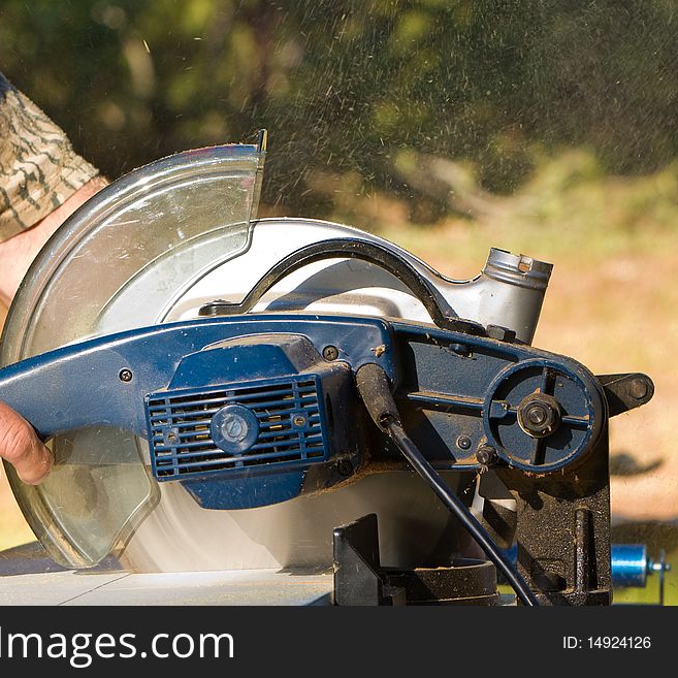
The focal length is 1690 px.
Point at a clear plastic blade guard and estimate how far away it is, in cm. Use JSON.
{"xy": [81, 305], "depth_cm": 119.1}
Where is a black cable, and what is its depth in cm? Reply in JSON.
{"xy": [428, 474], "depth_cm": 99.7}
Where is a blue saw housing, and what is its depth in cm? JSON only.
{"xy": [245, 421], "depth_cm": 100.3}
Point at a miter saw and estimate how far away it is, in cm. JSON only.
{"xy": [300, 402], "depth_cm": 100.2}
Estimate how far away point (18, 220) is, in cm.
154.5
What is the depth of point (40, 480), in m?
1.13
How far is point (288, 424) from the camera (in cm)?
100.5
